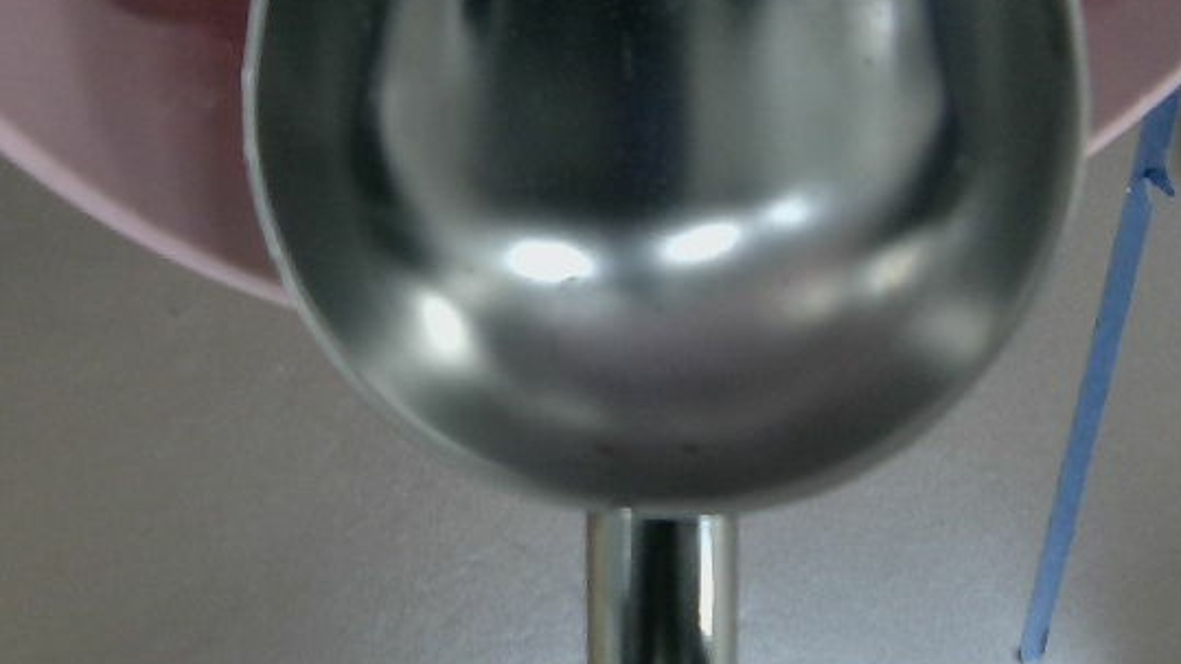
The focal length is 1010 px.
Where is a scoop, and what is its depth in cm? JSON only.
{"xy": [664, 90], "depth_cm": 12.9}
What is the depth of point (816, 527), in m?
0.31
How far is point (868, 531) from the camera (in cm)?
31.4
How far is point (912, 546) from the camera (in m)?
0.32
